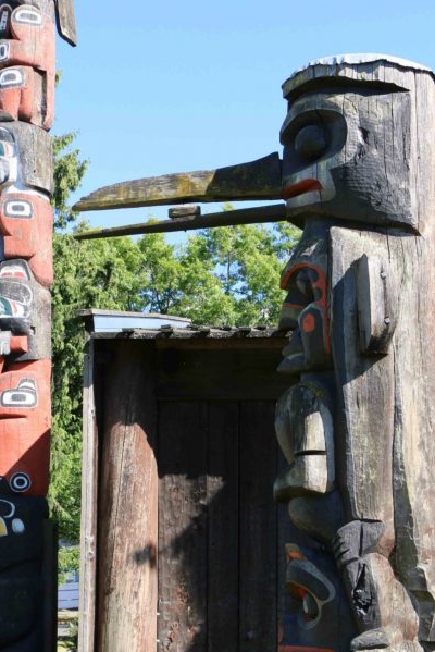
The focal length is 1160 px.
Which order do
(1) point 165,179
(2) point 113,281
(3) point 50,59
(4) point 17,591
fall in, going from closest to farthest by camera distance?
1. (1) point 165,179
2. (4) point 17,591
3. (3) point 50,59
4. (2) point 113,281

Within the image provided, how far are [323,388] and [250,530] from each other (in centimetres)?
373

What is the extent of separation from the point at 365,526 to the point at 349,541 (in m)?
0.11

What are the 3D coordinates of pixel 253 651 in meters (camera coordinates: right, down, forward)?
(0.30, 2.66, 9.47)

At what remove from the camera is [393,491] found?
597 cm

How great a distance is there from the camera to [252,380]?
981cm

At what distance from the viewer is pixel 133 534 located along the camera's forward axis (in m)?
9.25

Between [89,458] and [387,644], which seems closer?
[387,644]

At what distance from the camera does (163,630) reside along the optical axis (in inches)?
374

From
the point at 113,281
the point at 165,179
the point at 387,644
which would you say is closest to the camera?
the point at 387,644

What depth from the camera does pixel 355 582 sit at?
5790 millimetres

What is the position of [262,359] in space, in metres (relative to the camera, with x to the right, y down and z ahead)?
(0.38, 0.29, 9.81)

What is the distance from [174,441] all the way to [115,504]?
2.64ft

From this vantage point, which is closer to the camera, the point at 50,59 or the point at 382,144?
the point at 382,144

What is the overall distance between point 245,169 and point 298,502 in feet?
6.47

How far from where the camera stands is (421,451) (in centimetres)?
608

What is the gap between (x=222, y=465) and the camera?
31.9 feet

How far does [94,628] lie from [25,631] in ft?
10.5

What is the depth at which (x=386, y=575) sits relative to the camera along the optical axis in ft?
19.2

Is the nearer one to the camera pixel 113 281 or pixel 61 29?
pixel 61 29

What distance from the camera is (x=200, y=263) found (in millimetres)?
32084

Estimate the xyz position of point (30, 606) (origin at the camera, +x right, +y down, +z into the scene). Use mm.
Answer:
(-1945, 2926, 12088)

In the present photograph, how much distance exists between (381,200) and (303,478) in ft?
4.99
